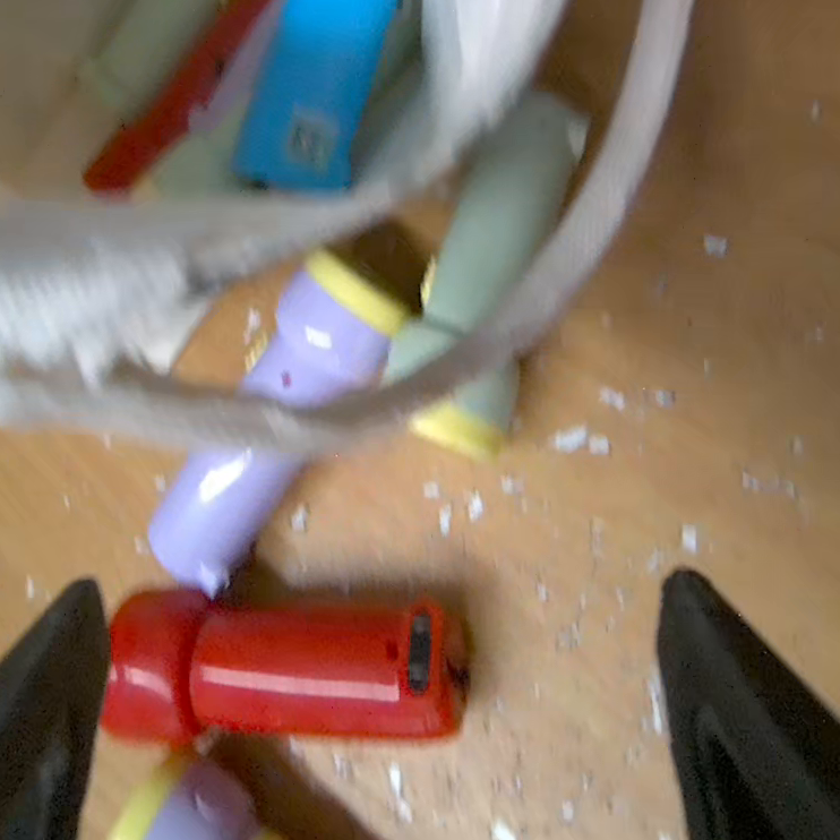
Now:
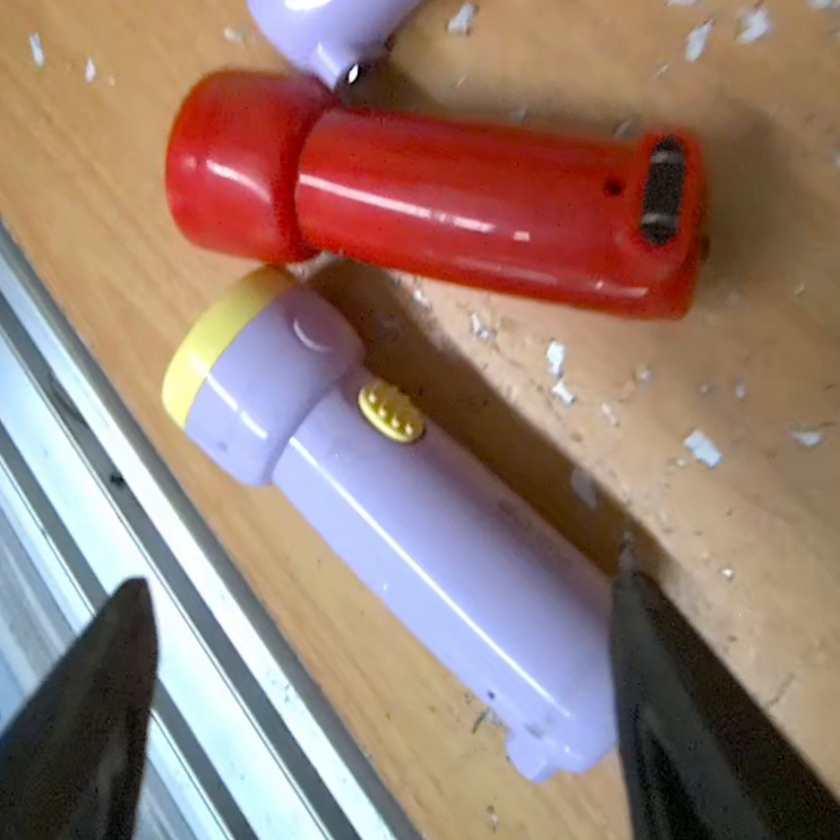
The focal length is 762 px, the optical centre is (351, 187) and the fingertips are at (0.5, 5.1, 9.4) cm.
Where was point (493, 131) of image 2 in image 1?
[318, 616]
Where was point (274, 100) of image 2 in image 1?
[171, 614]
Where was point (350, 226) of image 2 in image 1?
[231, 705]
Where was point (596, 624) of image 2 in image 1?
out of view
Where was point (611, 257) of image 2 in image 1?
[396, 704]
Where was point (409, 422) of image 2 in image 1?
out of view
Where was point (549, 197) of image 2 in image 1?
[355, 664]
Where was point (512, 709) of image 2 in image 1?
out of view
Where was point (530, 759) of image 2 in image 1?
out of view
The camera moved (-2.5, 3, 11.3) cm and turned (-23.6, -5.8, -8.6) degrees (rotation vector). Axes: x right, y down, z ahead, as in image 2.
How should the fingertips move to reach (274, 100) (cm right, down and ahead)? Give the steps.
Same point in image 1: (171, 614)
Lens distortion: small, but non-square pixels can throw off triangulation
Estimated depth ~ 18.1 cm
Right of the camera ~ -1.8 cm
Down from the camera ~ -1.9 cm
Offset = (right, down, depth) - fingertips = (-1.8, -1.9, 18.1) - (0.5, 5.1, 9.4) = (-2.3, -7.0, 8.7) cm
Would closing now pinch that exact spot? no
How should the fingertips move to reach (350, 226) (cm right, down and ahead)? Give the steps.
Same point in image 1: (231, 705)
Lens distortion: small, but non-square pixels can throw off triangulation
Estimated depth ~ 17.3 cm
Right of the camera = (x - centre x) * depth / focal length = (350 - 351) * 17.3 / 762 = 0.0 cm
Down from the camera = (y - centre y) * depth / focal length = (226 - 187) * 17.3 / 762 = 0.9 cm
Offset = (right, down, depth) - fingertips = (0.0, 0.9, 17.3) - (0.5, 5.1, 9.4) = (-0.5, -4.2, 7.9) cm
Would closing now pinch that exact spot? no
